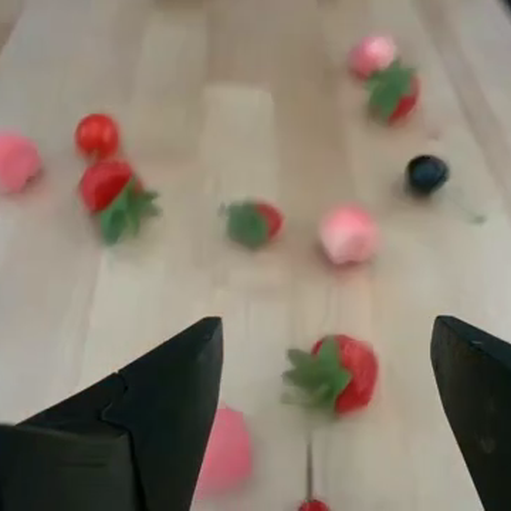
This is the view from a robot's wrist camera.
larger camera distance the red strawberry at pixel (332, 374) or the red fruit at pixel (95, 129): The red fruit
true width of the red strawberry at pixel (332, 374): 3.7 cm
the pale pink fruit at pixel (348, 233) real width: 2.9 cm
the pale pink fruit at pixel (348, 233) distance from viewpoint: 22.8 cm
